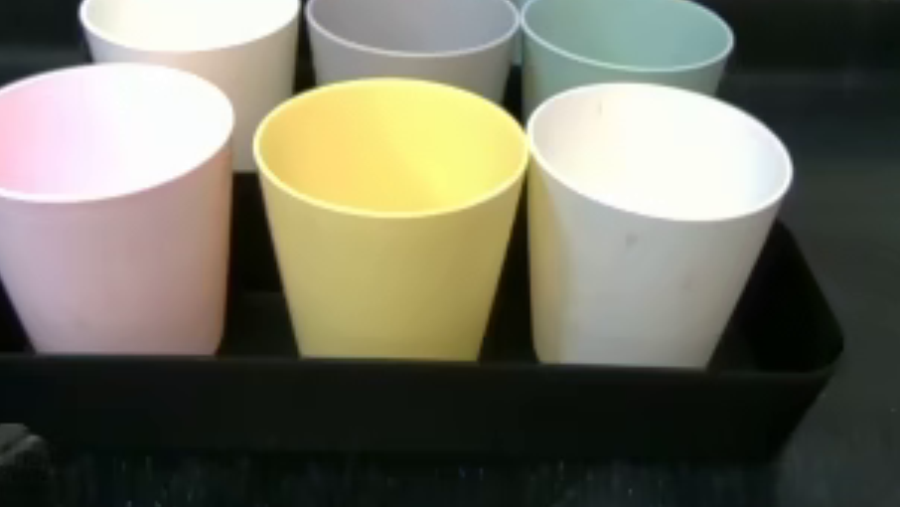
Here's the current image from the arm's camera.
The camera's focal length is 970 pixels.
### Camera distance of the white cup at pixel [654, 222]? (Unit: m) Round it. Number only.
0.24

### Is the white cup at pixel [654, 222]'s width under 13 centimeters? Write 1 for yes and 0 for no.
1

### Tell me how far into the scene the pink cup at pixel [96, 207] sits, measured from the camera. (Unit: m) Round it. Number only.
0.24

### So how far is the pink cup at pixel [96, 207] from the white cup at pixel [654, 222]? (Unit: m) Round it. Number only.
0.14

